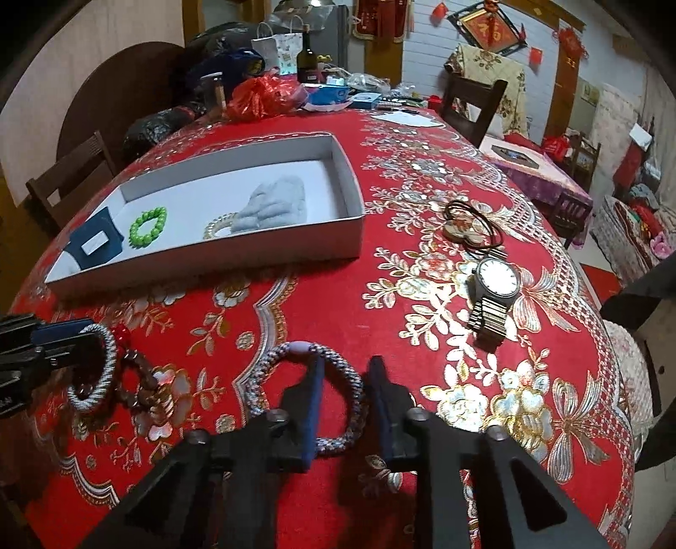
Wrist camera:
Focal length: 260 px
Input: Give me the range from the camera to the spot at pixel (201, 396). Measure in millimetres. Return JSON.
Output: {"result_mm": 120}
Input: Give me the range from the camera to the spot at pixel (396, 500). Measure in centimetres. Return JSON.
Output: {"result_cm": 8.9}
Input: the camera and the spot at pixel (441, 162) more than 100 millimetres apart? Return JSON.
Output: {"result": true}
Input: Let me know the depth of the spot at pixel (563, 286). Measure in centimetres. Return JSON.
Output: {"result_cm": 16.7}
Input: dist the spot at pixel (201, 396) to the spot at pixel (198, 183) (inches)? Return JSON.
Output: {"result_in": 11.4}
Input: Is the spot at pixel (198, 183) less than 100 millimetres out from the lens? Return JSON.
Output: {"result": false}
